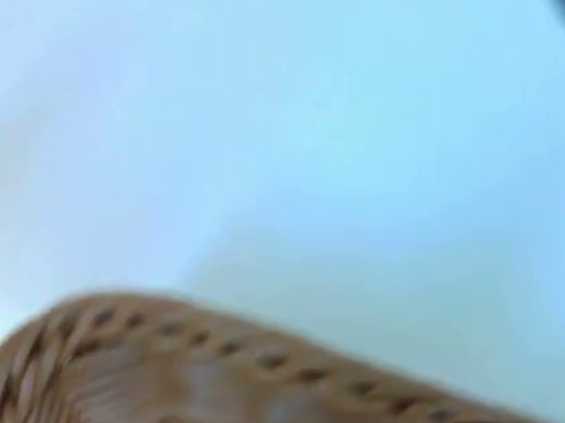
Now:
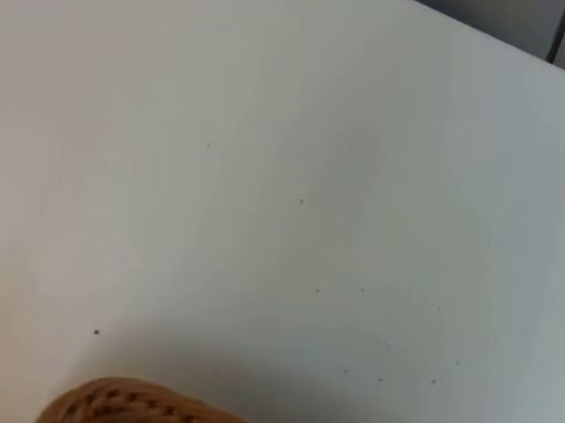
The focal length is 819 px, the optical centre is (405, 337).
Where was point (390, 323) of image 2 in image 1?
out of view
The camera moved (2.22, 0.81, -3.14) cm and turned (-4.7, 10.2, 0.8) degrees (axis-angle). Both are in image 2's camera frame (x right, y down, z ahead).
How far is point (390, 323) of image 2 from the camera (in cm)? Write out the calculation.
In image 1: out of view, so can't triangulate
Depth ≈ 41.4 cm
